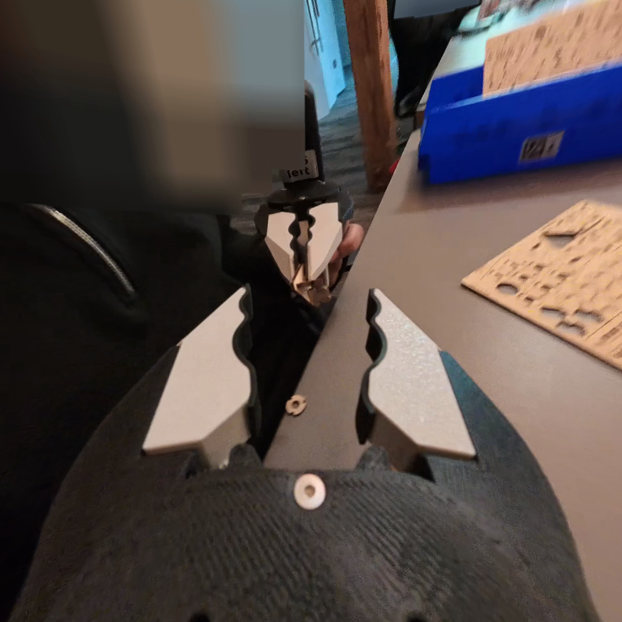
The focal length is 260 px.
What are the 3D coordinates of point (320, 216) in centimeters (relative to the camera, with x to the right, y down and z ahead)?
(0.8, -7.8, 21.6)

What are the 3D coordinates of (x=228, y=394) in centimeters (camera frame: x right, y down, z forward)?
(-2.3, 2.4, 7.3)

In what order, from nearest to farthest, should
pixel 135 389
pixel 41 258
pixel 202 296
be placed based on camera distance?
pixel 135 389, pixel 41 258, pixel 202 296

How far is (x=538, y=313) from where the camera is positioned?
0.22 m

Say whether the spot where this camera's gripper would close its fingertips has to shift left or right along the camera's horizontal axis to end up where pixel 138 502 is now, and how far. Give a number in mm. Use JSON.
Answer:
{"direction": "left", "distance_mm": 34}

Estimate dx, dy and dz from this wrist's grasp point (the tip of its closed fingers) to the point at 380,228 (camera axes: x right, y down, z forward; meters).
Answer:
(0.101, -0.105, 0.227)

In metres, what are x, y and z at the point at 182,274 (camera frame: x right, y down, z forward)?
(-0.124, -0.036, 0.252)

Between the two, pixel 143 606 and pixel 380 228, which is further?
pixel 380 228

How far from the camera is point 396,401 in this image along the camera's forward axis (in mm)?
72

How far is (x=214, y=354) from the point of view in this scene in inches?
3.44

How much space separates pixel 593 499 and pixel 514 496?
159 millimetres

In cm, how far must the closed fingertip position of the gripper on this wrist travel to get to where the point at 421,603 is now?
12.9

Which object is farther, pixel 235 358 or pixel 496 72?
pixel 496 72

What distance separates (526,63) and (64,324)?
26.66 inches

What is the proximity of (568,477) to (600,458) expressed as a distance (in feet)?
0.07

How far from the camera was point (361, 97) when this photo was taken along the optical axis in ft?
5.17

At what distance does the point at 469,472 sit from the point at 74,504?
0.08 meters

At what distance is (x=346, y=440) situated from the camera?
0.20 metres

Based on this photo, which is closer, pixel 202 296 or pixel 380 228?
pixel 202 296

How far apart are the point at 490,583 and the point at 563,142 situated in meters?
0.49

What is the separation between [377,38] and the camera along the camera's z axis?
135.9cm

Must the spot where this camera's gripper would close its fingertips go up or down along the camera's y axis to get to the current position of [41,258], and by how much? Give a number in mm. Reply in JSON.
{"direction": "up", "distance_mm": 21}

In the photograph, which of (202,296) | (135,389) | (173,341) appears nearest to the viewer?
(135,389)

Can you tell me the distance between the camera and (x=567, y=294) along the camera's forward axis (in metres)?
0.23

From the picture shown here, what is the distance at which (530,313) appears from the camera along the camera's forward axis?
222 mm

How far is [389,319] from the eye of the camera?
0.10 meters

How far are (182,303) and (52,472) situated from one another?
139 mm
